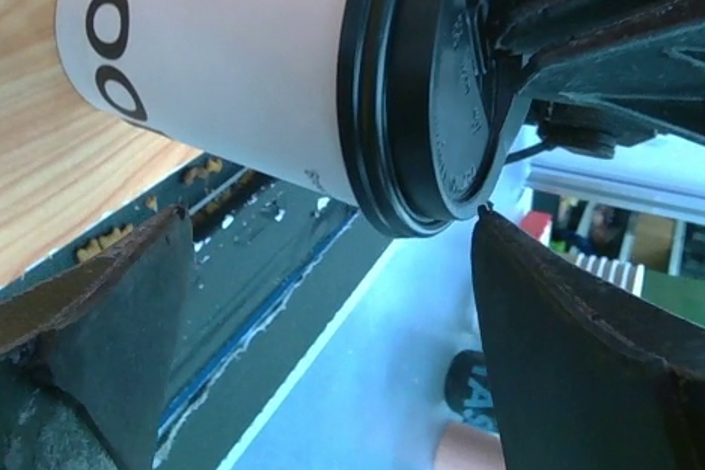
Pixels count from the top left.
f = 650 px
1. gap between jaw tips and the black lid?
4.0 cm
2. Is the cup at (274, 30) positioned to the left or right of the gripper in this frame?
left
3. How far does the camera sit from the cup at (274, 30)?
14.6 cm
